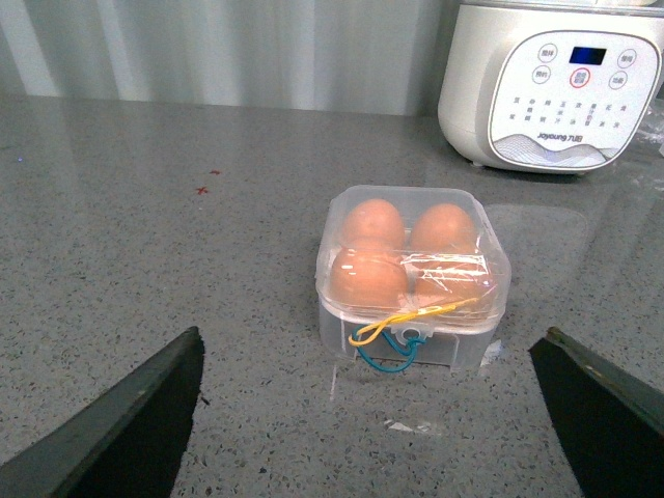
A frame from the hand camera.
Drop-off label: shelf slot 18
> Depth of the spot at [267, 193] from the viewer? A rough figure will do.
41 centimetres
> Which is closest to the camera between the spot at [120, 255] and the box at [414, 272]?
the box at [414, 272]
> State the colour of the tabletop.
Dark grey
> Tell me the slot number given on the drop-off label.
The drop-off label gives shelf slot 18.
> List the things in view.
There is a clear plastic box of brown eggs with yellow and blue ties, a white kitchen appliance, a grey speckled tabletop and two dark gripper fingers.
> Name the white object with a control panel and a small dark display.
It is a white countertop kitchen appliance that looks like a rice cooker.
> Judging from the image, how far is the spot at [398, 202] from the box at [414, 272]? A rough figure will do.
7 centimetres
